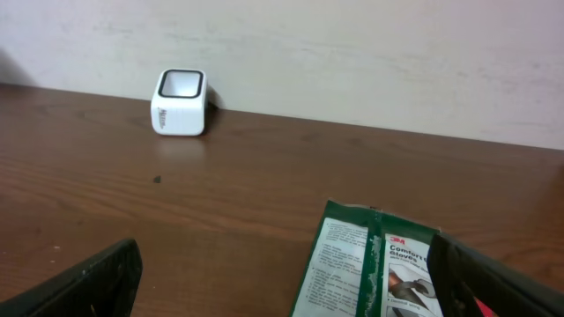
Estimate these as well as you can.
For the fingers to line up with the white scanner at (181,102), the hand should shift 6.4 inches left.
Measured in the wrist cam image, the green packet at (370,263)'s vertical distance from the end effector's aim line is 5.6 inches down.
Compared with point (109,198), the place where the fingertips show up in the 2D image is lower.
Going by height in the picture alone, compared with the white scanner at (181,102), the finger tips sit lower.
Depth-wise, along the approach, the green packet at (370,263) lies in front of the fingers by 5.6 inches.
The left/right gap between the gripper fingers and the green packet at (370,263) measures 3.5 inches right.
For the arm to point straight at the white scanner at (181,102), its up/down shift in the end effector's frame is 1.7 inches down.
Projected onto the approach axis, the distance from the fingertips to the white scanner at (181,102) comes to 15.5 inches.
